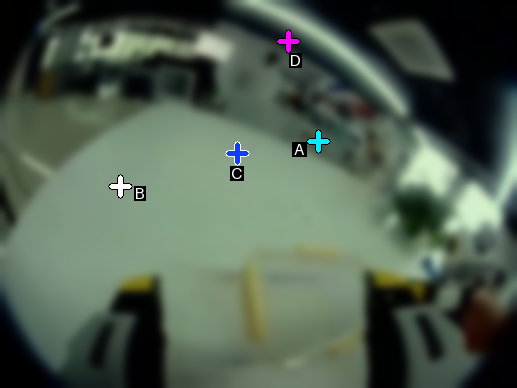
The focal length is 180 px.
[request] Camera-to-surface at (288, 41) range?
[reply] 347.5 cm.
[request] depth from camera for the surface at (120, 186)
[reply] 21.3 cm.
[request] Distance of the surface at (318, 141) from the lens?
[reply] 256.8 cm.
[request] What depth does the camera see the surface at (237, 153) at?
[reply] 49.4 cm.
